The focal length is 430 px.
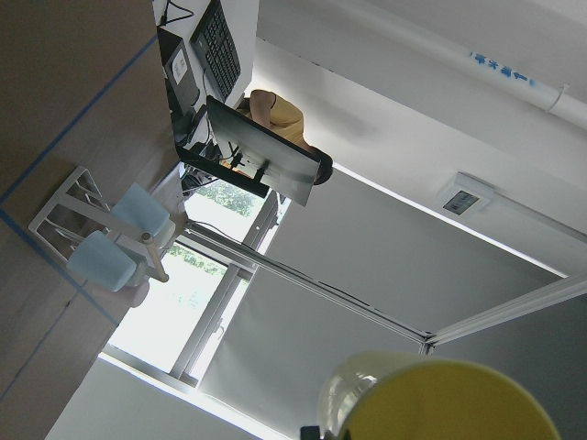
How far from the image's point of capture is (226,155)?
1344 mm

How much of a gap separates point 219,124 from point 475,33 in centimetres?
193.0

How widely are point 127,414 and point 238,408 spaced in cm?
58.3

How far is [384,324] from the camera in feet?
4.64

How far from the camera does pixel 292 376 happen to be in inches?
96.17

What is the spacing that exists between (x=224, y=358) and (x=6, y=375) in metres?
1.71

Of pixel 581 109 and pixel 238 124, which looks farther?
pixel 581 109

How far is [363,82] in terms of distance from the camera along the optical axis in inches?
90.10

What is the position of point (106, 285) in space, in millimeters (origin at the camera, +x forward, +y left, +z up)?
(673, 295, -100)

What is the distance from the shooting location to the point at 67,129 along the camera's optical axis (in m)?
0.65

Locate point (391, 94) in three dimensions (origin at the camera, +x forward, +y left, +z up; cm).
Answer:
(228.0, -51.9, 68.2)

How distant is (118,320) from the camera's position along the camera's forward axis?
4.169 ft

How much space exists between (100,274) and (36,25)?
1.161 ft

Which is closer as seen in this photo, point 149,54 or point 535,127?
point 149,54

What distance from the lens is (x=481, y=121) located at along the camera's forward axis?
227.4 centimetres

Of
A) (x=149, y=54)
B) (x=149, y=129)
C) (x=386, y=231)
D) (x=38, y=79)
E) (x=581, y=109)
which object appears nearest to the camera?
(x=38, y=79)

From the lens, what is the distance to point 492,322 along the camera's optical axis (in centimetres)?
107.2

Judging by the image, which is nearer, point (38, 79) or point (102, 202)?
point (38, 79)

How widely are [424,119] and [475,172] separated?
472 millimetres

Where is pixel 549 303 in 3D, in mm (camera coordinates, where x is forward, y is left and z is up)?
(885, -532, -170)

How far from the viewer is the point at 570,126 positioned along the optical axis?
231.2 cm

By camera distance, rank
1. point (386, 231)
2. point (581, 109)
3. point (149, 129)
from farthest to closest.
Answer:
point (386, 231) → point (581, 109) → point (149, 129)

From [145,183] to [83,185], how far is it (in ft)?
0.83
